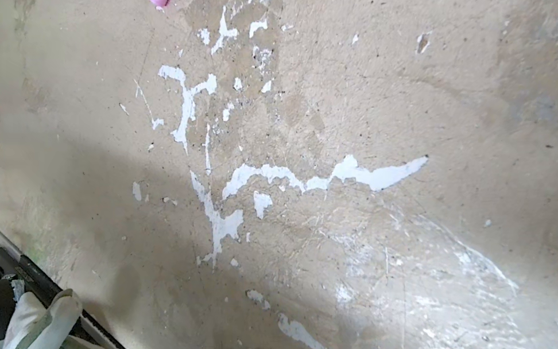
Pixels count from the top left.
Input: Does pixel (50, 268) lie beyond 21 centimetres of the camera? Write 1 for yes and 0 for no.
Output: 1
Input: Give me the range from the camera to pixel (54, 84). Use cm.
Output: Approx. 44.1 centimetres.
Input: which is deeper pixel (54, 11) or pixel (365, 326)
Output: Pixel (54, 11).
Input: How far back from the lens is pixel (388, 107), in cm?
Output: Approx. 19.5 centimetres.
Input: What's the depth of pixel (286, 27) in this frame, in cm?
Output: Approx. 23.7 centimetres.
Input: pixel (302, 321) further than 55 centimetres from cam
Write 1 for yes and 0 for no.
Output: 0
